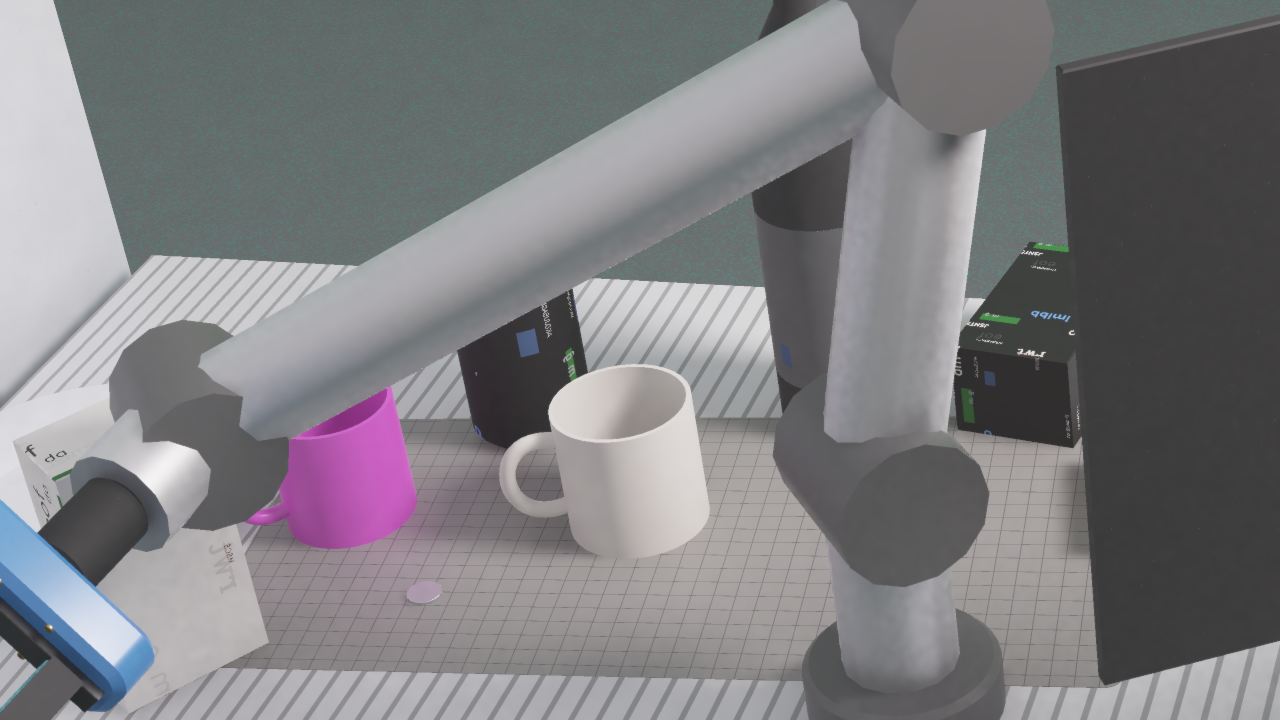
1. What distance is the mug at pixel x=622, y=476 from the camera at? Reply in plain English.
Close to 1.52 metres.
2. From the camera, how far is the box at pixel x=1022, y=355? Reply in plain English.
That's 1.57 metres.
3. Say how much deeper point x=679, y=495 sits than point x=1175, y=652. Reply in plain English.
Depth difference is 0.30 metres.
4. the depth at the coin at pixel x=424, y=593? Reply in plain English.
About 1.55 metres.
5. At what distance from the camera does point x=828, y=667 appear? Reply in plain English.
About 1.38 metres from the camera.
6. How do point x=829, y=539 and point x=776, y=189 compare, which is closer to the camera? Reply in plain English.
Point x=829, y=539 is closer.
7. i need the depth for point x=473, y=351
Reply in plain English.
Approximately 1.64 metres.
